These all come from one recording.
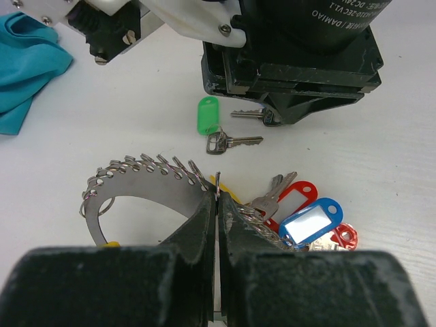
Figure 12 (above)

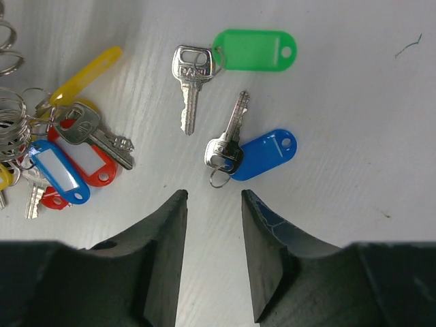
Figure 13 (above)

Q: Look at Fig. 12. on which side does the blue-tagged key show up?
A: right
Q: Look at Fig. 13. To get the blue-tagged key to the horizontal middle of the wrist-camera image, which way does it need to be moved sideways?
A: right
